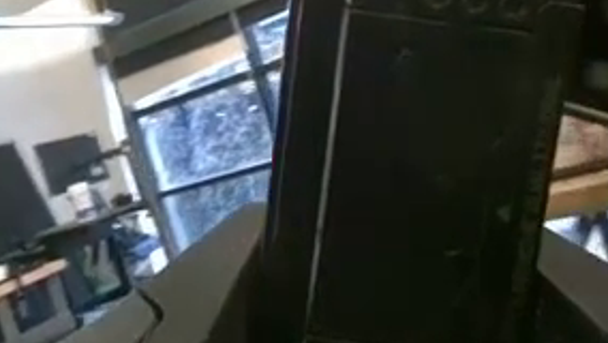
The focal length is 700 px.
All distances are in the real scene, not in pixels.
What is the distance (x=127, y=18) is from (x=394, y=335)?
18.678ft

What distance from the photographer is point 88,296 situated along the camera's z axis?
446.0 cm

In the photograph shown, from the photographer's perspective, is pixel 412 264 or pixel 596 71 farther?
pixel 596 71

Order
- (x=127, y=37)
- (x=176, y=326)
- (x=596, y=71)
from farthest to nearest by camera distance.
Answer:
(x=127, y=37) → (x=596, y=71) → (x=176, y=326)

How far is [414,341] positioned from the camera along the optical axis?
7.9cm

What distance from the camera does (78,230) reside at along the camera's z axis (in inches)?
164.56

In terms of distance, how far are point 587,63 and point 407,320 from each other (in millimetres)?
146

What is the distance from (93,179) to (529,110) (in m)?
4.359

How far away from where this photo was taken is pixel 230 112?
5.386 metres

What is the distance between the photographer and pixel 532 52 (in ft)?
0.237

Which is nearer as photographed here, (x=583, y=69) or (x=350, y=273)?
(x=350, y=273)

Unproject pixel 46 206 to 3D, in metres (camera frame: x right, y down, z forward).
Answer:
(-1.538, 0.204, 4.178)

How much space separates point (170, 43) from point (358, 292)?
553.4 cm

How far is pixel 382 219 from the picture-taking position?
0.252 feet

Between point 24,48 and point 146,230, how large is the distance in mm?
1716

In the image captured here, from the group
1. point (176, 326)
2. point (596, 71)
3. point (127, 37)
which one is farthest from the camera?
point (127, 37)

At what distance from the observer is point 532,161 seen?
0.246ft

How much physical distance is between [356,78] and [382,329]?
0.028 metres

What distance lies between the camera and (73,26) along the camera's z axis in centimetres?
534.3

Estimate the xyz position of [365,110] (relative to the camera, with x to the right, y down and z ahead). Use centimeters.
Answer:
(0.7, -0.7, 7.5)

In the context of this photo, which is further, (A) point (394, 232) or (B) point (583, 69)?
(B) point (583, 69)

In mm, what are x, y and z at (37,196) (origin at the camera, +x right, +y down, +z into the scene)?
(-1571, 139, 4125)

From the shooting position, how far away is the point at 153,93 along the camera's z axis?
18.117ft
